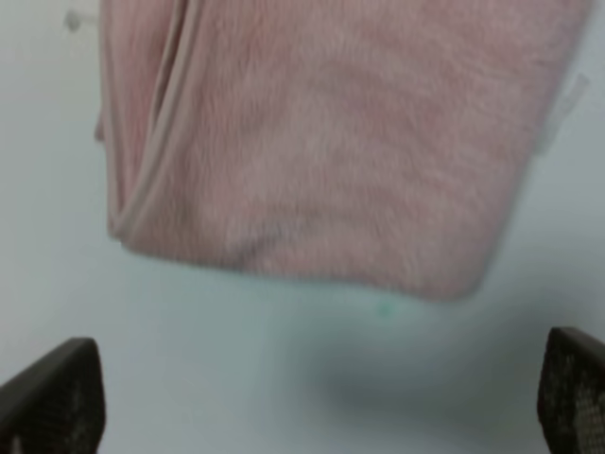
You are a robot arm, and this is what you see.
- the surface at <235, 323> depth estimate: 11.4 inches
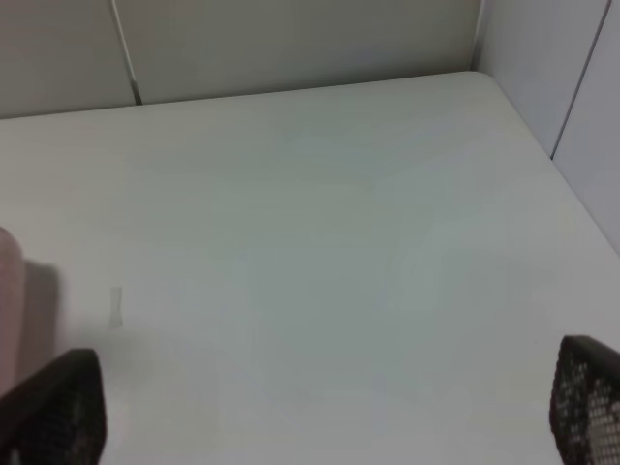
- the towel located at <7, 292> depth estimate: 17.4 inches
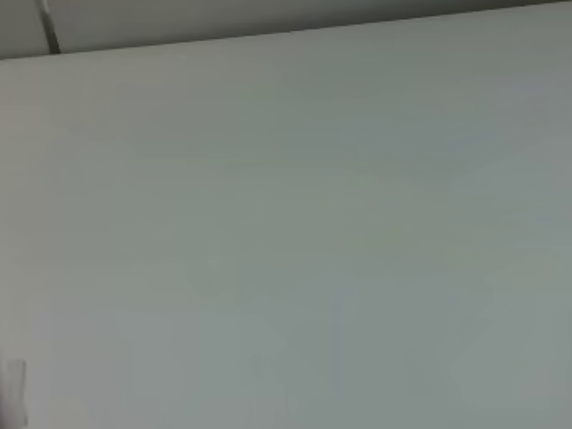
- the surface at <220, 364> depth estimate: 18.6 inches
